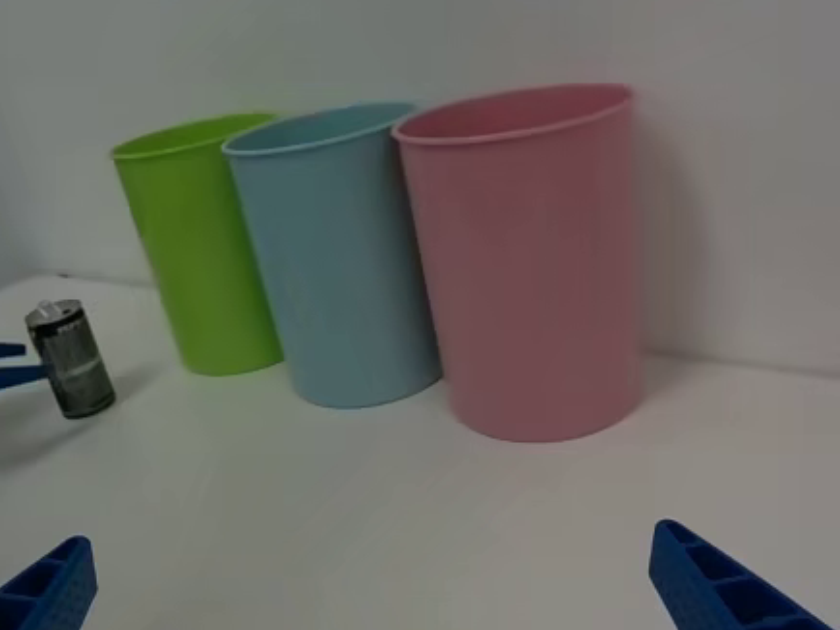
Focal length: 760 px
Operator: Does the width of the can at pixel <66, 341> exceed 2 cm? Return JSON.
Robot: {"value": true}
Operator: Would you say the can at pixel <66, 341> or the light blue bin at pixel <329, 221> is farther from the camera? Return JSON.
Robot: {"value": "can"}
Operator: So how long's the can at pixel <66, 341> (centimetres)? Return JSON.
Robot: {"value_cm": 10.9}
